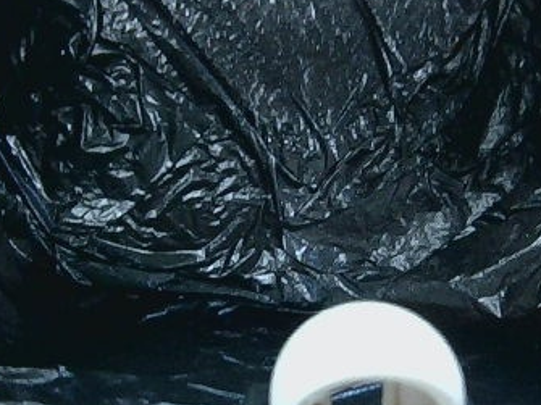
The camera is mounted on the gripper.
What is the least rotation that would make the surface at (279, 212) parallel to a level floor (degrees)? 9
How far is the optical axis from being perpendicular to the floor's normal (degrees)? 72
